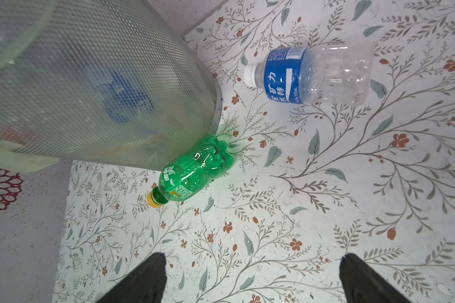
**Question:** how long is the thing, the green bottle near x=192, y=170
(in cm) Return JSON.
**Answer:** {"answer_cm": 16}

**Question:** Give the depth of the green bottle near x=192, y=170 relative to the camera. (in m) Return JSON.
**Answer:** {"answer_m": 0.26}

